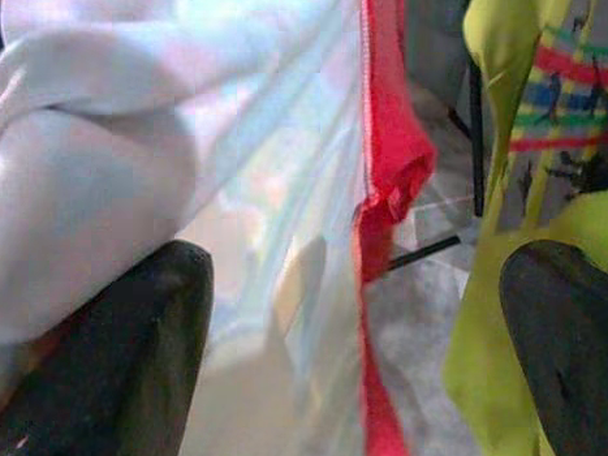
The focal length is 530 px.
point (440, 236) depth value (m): 0.962
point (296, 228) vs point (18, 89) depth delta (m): 0.109
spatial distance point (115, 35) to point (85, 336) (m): 0.040
